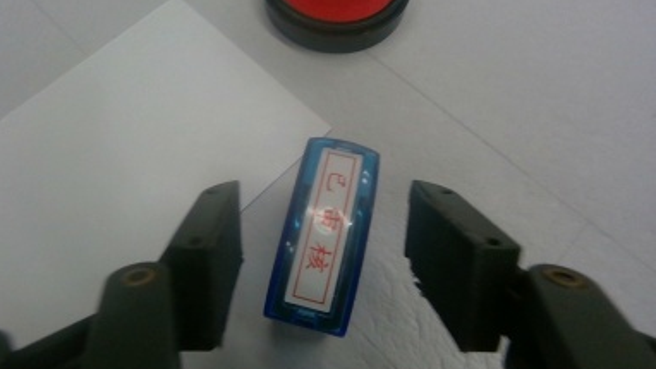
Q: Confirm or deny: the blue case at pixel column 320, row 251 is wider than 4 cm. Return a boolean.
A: false
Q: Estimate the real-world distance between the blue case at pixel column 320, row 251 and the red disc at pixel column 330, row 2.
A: 12.6 cm
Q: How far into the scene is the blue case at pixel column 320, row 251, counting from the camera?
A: 8.3 cm
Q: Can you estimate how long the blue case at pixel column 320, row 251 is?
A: 4.5 cm
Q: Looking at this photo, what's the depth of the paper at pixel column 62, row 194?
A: 15.1 cm
